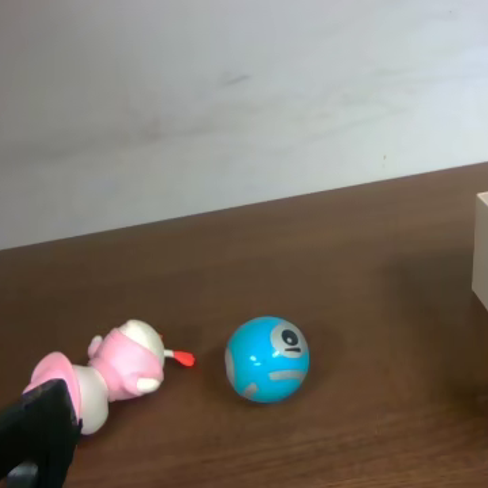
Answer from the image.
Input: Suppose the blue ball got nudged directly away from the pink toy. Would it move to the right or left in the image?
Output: right
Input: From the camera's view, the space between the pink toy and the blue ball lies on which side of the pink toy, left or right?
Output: right
